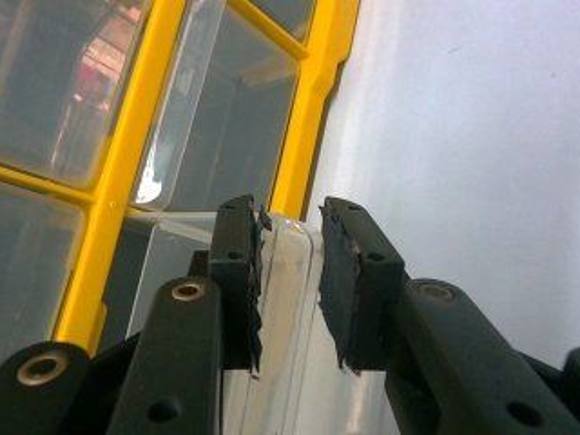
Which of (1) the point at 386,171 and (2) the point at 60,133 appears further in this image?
(1) the point at 386,171

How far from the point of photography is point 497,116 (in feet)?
0.58

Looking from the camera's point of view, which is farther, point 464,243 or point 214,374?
point 464,243

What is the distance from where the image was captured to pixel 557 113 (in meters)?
0.16

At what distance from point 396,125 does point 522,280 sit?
0.315 feet

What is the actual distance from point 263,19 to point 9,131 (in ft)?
0.46

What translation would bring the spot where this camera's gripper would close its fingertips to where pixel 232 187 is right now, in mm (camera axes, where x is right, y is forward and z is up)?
(-28, 89, 23)

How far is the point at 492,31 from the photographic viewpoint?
0.19 m

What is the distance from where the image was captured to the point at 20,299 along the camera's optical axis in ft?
0.45

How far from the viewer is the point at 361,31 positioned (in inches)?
9.74

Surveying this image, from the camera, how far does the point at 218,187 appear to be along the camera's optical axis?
0.642 feet

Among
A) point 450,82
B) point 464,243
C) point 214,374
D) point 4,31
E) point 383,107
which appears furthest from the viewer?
point 383,107

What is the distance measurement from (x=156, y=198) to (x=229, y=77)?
7.8 centimetres

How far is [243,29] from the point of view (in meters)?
0.21

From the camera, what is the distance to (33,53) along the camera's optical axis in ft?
0.45

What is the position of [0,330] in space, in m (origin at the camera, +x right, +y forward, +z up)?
(-0.104, 0.132, -0.041)

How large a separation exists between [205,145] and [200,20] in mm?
57

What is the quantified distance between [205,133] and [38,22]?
0.08 meters

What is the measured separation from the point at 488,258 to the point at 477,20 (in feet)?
0.38

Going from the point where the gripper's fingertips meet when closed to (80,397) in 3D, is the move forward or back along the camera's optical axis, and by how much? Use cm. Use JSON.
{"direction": "back", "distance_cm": 6.1}

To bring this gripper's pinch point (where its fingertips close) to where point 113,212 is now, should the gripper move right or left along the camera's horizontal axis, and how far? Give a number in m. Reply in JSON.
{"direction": "left", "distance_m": 0.070}

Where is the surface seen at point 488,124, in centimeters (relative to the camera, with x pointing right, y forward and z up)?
(8.5, 17.9, 4.1)

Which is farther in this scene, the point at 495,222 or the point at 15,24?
the point at 495,222

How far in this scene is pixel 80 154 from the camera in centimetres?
15.0

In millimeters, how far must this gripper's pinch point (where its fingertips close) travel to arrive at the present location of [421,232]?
94

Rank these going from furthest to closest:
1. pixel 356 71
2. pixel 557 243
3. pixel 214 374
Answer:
1. pixel 356 71
2. pixel 557 243
3. pixel 214 374

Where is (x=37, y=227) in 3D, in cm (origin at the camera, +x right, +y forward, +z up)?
(-9.5, 13.9, -0.4)
